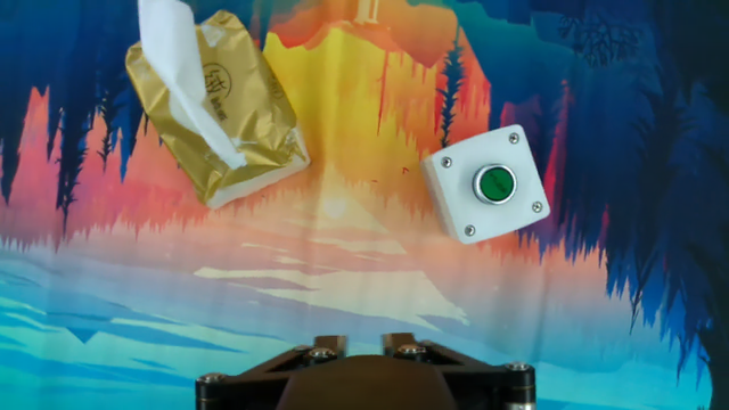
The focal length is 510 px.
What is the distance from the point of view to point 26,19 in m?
0.42

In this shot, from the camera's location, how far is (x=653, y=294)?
453mm

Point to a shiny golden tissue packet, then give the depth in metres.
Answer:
(234, 125), 0.373 metres

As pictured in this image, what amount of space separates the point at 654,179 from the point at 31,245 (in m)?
0.53

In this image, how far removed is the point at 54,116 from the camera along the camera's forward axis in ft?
1.40

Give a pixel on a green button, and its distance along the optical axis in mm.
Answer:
(486, 185), 360 mm

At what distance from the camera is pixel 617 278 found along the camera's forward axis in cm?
45.1

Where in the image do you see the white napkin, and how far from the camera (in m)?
[182,80], 0.350 m

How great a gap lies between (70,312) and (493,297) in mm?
360

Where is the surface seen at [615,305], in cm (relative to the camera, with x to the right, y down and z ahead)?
(21.6, 8.2, 45.2)

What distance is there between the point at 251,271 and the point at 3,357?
0.22m

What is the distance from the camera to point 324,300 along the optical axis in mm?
442

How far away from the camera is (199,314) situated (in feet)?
1.44

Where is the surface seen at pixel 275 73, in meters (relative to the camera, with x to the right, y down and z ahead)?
(-0.079, -0.117, 0.434)

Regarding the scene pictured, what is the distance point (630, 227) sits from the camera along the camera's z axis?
1.476ft

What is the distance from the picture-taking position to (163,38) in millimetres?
344

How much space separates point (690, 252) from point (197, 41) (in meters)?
0.44
